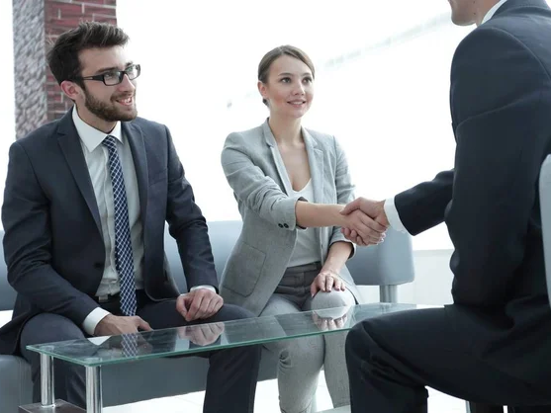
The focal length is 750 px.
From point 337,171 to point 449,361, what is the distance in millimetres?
1547

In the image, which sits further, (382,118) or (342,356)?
(382,118)

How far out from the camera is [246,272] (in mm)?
2599

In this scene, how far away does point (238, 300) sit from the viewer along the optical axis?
2.63m

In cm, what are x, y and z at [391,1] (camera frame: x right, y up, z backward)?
(69, 123, -446)

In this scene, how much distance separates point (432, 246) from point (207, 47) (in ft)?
11.6

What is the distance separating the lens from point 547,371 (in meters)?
1.32

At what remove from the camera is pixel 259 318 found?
2.13m

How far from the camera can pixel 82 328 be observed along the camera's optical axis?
2226mm

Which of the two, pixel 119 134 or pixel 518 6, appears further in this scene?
pixel 119 134

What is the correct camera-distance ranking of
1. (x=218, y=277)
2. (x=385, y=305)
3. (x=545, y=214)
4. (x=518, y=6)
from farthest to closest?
(x=218, y=277), (x=385, y=305), (x=518, y=6), (x=545, y=214)

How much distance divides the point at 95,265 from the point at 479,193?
140 cm

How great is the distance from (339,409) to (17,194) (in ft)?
3.89

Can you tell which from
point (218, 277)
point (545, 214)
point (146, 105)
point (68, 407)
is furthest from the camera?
point (146, 105)

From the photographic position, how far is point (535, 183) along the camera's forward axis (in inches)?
51.6

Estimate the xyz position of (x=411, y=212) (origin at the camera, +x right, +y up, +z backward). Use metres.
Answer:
(0.32, -0.01, -1.73)

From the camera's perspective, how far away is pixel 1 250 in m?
2.69

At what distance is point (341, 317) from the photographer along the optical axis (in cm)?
212

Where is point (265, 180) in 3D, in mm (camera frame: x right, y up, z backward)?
(-34, 91, -2598)

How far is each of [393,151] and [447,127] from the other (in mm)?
482

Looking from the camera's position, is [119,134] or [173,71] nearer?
[119,134]

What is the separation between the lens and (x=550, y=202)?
1156mm

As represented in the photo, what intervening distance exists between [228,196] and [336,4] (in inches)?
93.7
